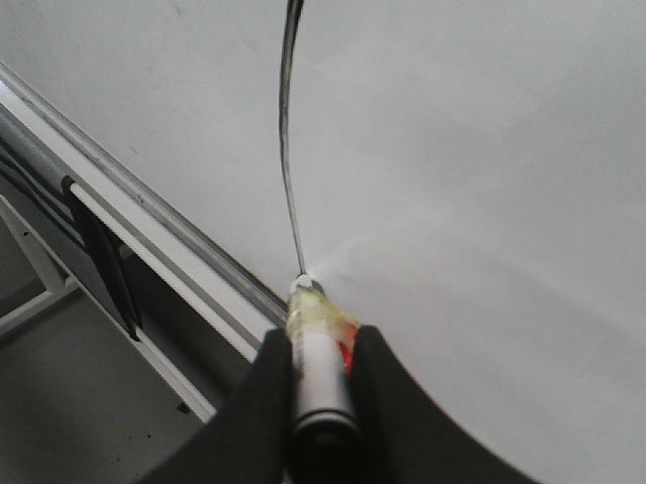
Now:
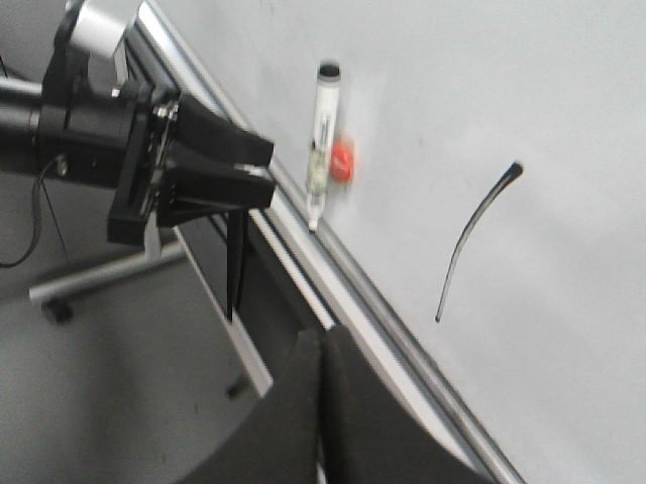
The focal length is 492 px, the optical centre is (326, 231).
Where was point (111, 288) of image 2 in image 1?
[17, 339]
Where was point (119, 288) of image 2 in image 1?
[27, 336]
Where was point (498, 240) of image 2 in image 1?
[322, 120]
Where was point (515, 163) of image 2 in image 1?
out of view
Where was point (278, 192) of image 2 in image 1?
[100, 167]
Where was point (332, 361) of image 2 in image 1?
on the gripper
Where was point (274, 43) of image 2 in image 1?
out of view
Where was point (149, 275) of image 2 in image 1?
[58, 312]
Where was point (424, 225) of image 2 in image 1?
[238, 139]
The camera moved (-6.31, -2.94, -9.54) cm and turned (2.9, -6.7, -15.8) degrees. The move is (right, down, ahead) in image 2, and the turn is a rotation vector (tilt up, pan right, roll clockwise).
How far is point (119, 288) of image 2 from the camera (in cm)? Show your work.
Match in image 1: (27, 336)
Lens distortion: small
Corrected for the turn = (27, 336) rotated by (-2.9, 6.7, 15.8) degrees = (79, 281)
Parallax in x = 79 - 119 = -40 px
Pixels from centre = 79 - 326 = -247 px
Depth = (focal length × move right - pixels from centre × move ahead) / parallax = (492 × (-6.31) - (-247) × (-9.54)) / (-40) = (-3104.52 - 2356.38) / (-40) = -5460.9 / (-40) = 136.5 cm
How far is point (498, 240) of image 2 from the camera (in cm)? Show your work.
Match in image 1: (322, 120)
Lens distortion: small
Corrected for the turn = (322, 120) rotated by (-2.9, 6.7, 15.8) degrees = (406, 156)
Parallax in x = 406 - 498 = -92 px
Pixels from centre = 406 - 326 = 80 px
Depth = (focal length × move right - pixels from centre × move ahead) / parallax = (492 × (-6.31) - 80 × (-9.54)) / (-92) = (-3104.52 - (-763.2)) / (-92) = -2341.32 / (-92) = 25.4 cm
